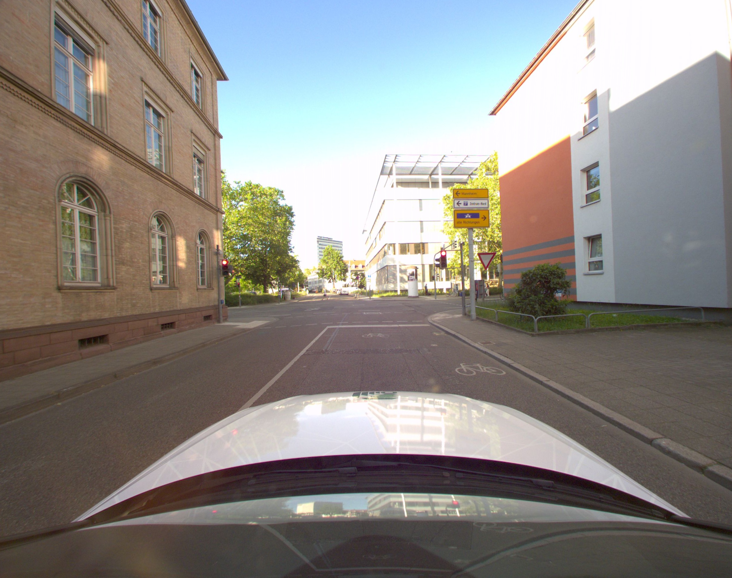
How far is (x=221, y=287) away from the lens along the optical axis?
1466 centimetres

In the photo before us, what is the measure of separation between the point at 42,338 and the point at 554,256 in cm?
1748

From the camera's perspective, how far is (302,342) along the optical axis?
8140mm

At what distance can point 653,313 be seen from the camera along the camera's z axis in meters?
9.07

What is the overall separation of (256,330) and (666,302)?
14562 millimetres

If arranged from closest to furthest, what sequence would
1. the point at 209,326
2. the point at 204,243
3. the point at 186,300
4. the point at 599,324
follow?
the point at 599,324 → the point at 186,300 → the point at 209,326 → the point at 204,243

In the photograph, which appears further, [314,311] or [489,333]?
[314,311]

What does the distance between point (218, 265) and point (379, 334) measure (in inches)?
383

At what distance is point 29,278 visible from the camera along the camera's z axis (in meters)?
5.74

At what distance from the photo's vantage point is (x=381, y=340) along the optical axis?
8.13m

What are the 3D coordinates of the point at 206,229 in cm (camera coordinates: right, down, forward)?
(-809, -278, 1343)

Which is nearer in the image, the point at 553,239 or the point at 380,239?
the point at 553,239

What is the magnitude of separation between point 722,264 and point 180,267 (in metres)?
17.5

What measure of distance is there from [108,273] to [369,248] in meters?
72.2

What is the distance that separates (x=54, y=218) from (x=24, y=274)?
1434 mm

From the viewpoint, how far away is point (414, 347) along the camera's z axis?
284 inches

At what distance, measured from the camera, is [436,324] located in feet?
36.7

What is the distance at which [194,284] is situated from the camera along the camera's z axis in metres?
12.2

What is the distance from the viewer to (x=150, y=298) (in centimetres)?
934

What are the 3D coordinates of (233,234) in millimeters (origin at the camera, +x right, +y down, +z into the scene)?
(-14927, -5680, 29701)

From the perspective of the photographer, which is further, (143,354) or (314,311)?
(314,311)

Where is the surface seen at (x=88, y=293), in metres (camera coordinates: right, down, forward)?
(-7.30, 0.16, 7.07)

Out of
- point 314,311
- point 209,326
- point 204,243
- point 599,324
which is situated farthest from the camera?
point 314,311
